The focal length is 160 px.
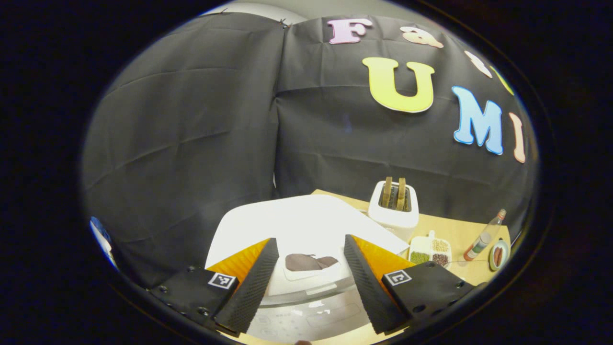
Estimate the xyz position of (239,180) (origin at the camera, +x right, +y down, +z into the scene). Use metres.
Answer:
(-0.364, 0.029, 0.763)

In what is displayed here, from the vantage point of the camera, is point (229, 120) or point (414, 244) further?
point (229, 120)

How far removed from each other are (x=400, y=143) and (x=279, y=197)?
0.839m

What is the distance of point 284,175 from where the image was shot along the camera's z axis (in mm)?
957

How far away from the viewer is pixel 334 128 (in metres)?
0.704

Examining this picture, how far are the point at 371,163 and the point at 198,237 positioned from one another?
1.026 m

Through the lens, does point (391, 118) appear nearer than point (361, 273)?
No

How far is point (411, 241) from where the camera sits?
39.2cm

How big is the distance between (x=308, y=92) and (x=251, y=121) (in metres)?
0.349

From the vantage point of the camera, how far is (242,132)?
0.702 meters

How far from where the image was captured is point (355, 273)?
0.094 metres

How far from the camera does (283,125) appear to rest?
32.96 inches

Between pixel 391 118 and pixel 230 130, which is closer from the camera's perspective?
pixel 391 118

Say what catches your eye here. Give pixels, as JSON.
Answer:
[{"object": "white rice cooker", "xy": [306, 223]}]

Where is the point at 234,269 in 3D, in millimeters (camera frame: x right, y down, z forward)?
(-51, 74, 78)

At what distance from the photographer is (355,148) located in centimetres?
68.9

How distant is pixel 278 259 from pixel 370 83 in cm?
77.8

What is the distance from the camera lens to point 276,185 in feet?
3.376
